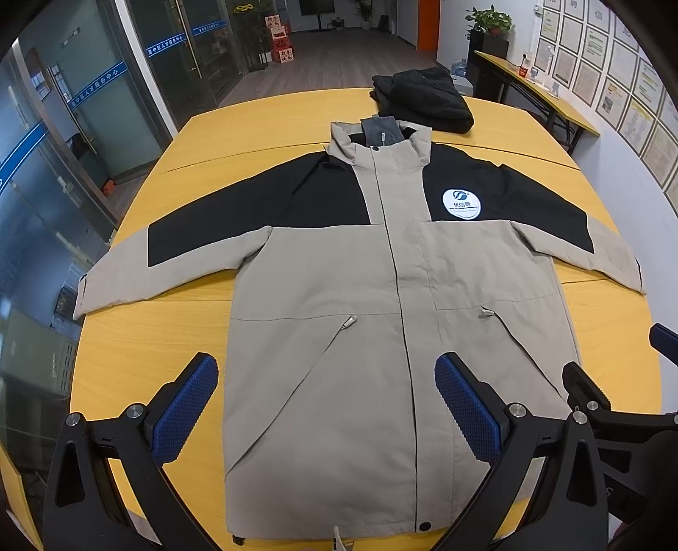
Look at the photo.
Pixel (470, 171) vs pixel (458, 272): is the first one nearer the camera? Write 1 for yes and 0 for no.
Answer: 0
Looking at this photo, what's the depth of pixel (477, 146)?
Answer: Around 530mm.
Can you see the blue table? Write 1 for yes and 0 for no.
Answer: 0
distance camera the yellow table @ (140, 348)
Answer: Around 339mm.
